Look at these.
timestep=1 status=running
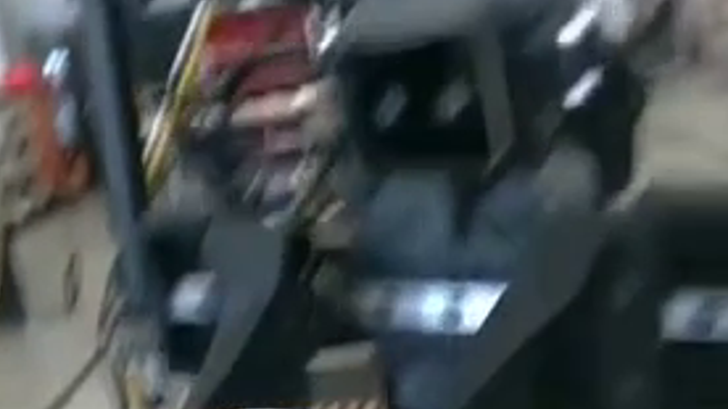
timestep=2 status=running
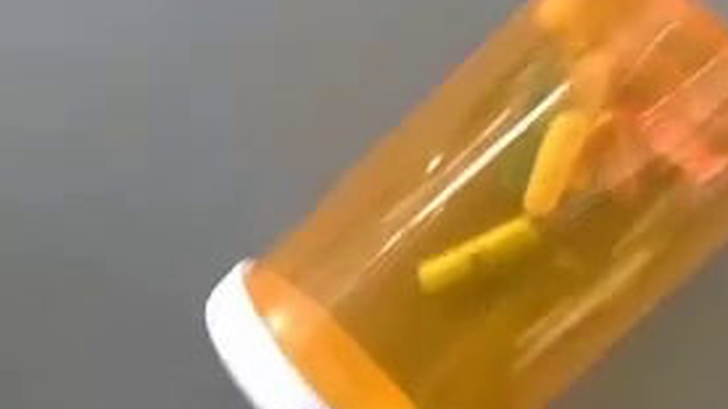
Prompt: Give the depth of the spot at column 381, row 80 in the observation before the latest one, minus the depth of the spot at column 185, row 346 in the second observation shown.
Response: 3.7 in

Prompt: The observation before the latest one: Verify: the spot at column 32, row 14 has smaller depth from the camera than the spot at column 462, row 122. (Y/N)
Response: N

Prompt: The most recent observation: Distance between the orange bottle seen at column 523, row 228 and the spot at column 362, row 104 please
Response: 1.7 in

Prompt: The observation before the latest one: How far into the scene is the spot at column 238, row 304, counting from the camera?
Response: 8.9 in

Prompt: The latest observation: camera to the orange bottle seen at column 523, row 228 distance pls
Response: 4.4 in

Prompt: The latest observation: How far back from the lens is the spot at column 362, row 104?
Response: 5.7 in

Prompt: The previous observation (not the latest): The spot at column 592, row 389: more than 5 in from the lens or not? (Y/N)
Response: Y

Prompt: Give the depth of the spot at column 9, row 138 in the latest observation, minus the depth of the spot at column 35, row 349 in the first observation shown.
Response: -132.3 in

